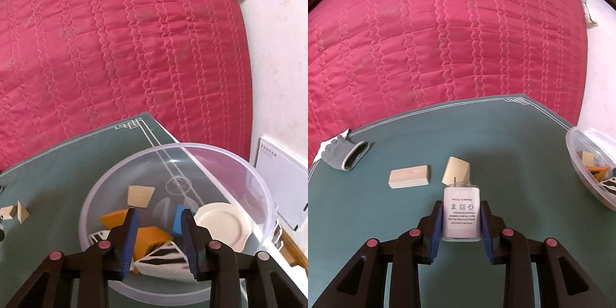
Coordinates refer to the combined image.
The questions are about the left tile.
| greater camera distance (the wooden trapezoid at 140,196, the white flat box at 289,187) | The white flat box |
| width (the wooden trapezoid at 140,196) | 34 mm |
